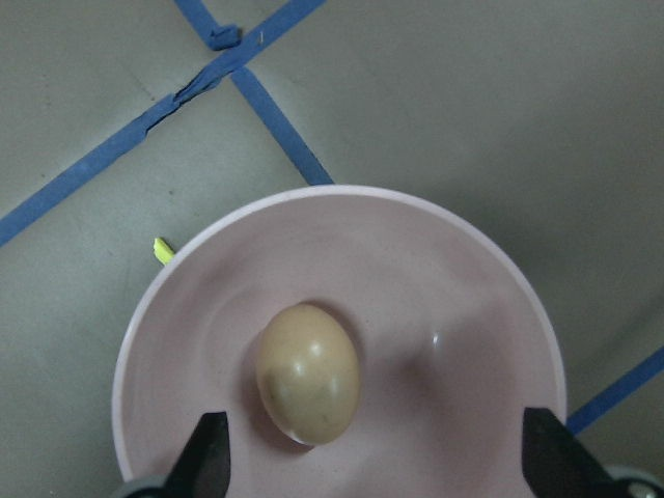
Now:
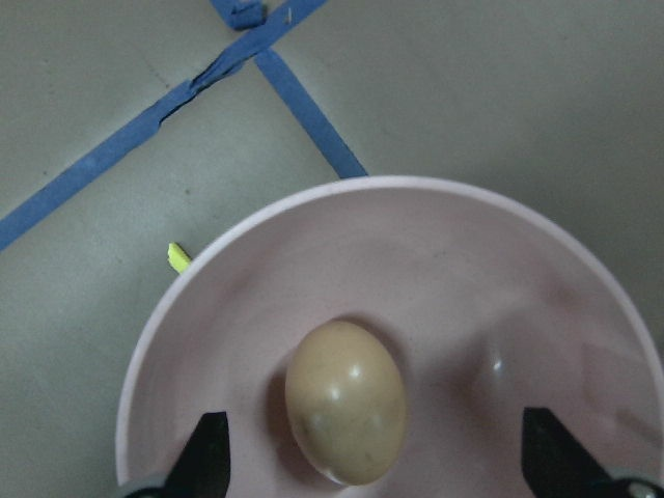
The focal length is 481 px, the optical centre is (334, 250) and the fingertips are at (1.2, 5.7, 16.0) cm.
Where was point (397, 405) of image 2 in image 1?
[352, 376]
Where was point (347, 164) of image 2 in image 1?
[312, 168]
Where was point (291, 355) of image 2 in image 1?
[261, 333]
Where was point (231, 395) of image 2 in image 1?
[210, 370]
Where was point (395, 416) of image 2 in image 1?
[350, 385]
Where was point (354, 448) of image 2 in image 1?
[314, 413]
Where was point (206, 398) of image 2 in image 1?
[188, 373]
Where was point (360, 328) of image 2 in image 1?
[320, 310]
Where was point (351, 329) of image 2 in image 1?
[312, 311]
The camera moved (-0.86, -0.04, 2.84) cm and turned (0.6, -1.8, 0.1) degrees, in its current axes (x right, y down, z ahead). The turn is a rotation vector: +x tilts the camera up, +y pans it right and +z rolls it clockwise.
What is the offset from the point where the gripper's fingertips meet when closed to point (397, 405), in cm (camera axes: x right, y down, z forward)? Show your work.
Match in image 1: (352, 376)
Lens distortion: small
With the camera's turn undone = (352, 376) rotated by (-0.6, 1.8, -0.1) degrees = (367, 382)
Parallax in x = 367 - 397 = -30 px
Pixels from centre = 367 - 334 = 33 px
Depth = (focal length * move right - pixels from centre * move ahead) / parallax = (481 * (-0.86) - 33 * 2.84) / (-30) = (-413.66 - 93.72) / (-30) = -507.38 / (-30) = 16.9 cm
Right of the camera = (x - centre x) * depth / focal length = (397 - 334) * 16.9 / 481 = 2.2 cm
Down from the camera = (y - centre y) * depth / focal length = (405 - 250) * 16.9 / 481 = 5.4 cm
From the fingertips = (right, down, depth) - fingertips = (2.2, 5.4, 16.9) - (1.2, 5.7, 16.0) = (1.0, -0.3, 0.9) cm
Would closing now pinch that exact spot? maybe
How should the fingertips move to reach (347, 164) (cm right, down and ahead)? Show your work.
Match in image 1: (312, 168)
Lens distortion: small
With the camera's turn undone = (312, 168) rotated by (-0.6, 1.8, -0.1) degrees = (327, 173)
Parallax in x = 327 - 347 = -20 px
Pixels from centre = 327 - 334 = -7 px
Depth = (focal length * move right - pixels from centre * move ahead) / parallax = (481 * (-0.86) - (-7) * 2.84) / (-20) = (-413.66 - (-19.88)) / (-20) = -393.78 / (-20) = 19.7 cm
Right of the camera = (x - centre x) * depth / focal length = (347 - 334) * 19.7 / 481 = 0.5 cm
Down from the camera = (y - centre y) * depth / focal length = (164 - 250) * 19.7 / 481 = -3.5 cm
From the fingertips = (right, down, depth) - fingertips = (0.5, -3.5, 19.7) - (1.2, 5.7, 16.0) = (-0.7, -9.2, 3.7) cm
Would closing now pinch that exact spot? no
